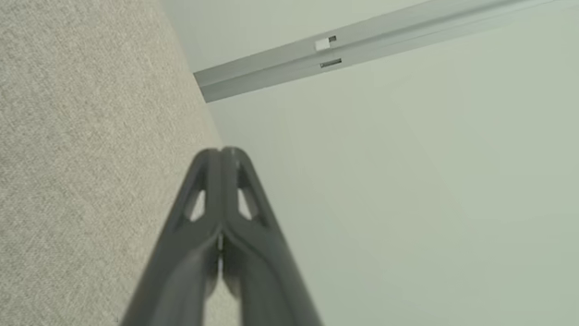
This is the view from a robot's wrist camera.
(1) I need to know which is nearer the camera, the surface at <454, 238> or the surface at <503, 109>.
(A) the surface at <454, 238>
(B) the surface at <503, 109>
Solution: (B)
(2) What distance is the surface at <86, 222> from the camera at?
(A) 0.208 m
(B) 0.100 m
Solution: (A)
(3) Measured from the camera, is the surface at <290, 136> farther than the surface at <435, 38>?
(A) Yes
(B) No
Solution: (A)
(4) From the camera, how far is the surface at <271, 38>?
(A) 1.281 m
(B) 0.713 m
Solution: (B)
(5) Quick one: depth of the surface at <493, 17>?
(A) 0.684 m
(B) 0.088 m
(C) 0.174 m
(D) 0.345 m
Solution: (A)
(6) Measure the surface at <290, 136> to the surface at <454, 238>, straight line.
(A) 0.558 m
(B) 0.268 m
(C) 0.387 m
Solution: (C)
